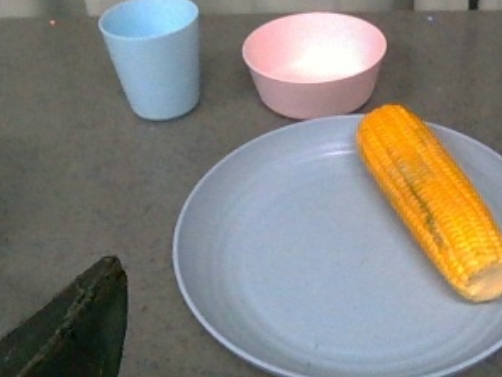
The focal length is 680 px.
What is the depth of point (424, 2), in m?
0.726
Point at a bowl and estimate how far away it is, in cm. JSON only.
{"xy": [316, 61], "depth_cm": 60.9}
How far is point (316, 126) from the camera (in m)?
0.495
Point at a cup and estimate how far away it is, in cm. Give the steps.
Position in the image: (141, 22)
Edge pixels: (112, 59), (197, 56)
Size in pixels = √((197 - 112)² + (59 - 56)²) = 85 px
Real size ≈ 6.4 cm
Distance from the camera = focal length × real size / size in pixels = 680 × 6.4 / 85 = 51.2 cm
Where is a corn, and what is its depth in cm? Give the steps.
Position in the image: (421, 179)
Edge pixels: (405, 225), (469, 180)
Size in pixels = √((469 - 405)² + (225 - 180)²) = 78 px
Real size ≈ 4.7 cm
Distance from the camera = focal length × real size / size in pixels = 680 × 4.7 / 78 = 41.0 cm
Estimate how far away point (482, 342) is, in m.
0.355
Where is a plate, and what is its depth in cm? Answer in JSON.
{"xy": [301, 269], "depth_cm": 41.0}
